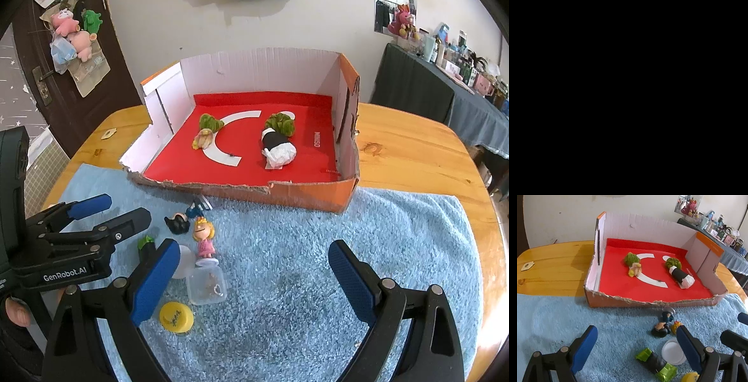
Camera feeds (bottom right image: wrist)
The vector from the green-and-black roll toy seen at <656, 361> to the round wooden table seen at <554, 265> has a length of 310 mm.
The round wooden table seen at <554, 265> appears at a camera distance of 241 mm.
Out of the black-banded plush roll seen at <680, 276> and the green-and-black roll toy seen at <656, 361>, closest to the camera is the green-and-black roll toy.
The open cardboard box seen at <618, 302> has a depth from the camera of 151 mm.
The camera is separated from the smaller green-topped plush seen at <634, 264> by 238 mm.
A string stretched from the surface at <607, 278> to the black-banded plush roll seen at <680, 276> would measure 161 mm.
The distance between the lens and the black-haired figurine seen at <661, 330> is 149 mm.
